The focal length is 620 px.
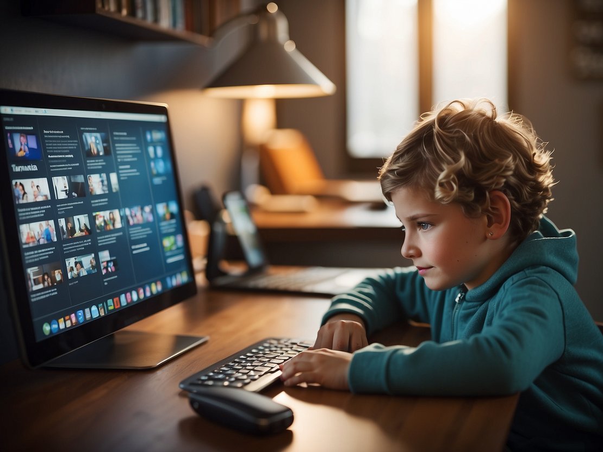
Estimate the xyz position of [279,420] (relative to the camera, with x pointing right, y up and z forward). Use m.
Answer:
(-0.03, -0.24, 0.75)

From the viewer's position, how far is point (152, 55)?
1.81 metres

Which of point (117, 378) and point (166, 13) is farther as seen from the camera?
point (166, 13)

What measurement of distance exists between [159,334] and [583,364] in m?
0.77

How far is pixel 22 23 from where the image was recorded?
121cm

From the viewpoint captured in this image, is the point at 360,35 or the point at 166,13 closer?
the point at 166,13

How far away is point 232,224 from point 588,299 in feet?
8.88

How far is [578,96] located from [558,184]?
21.8 inches

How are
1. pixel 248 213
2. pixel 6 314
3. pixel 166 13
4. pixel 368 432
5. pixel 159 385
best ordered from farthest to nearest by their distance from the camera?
pixel 248 213 > pixel 166 13 > pixel 6 314 > pixel 159 385 > pixel 368 432

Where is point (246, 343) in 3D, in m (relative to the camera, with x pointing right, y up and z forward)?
(-0.10, -0.22, 1.17)

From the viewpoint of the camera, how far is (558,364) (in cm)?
99

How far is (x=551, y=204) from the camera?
372cm

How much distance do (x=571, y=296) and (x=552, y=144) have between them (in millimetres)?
3098

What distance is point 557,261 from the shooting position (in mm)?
1014

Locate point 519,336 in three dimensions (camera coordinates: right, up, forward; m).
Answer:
(0.30, -0.15, 0.84)

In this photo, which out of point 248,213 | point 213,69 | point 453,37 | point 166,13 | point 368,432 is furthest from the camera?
point 453,37

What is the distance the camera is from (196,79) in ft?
7.28

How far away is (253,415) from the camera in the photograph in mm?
743

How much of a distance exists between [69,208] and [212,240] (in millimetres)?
783

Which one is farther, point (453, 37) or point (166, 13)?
point (453, 37)

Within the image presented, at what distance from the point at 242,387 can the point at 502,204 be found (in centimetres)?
52

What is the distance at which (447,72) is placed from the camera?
410cm

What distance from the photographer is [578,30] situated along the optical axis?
374 cm
